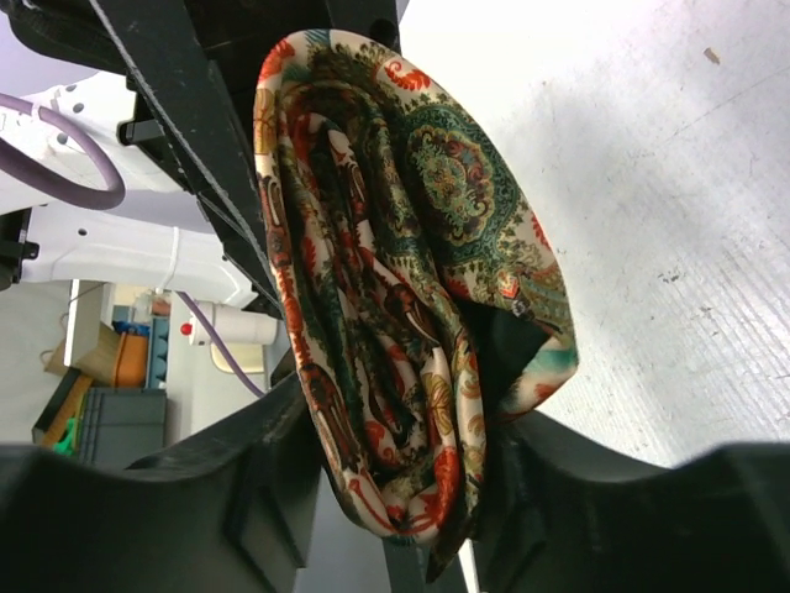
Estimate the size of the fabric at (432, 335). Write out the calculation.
Actual size ≈ 9.5 cm
Edge pixels: (357, 36), (476, 510)
Size in the image = sqrt((476 - 357)^2 + (510 - 36)^2) = 489 px
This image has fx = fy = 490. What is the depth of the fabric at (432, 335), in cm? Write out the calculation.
Distance from the camera = focal length * actual size / size in the image = 490 * 9.5 / 489 = 9.5 cm
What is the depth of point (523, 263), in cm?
9.1
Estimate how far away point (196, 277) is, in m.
0.475
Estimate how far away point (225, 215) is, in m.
0.159
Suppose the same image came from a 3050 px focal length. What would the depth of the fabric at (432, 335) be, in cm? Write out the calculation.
Distance from the camera = focal length * actual size / size in the image = 3050 * 9.5 / 489 = 59.3 cm
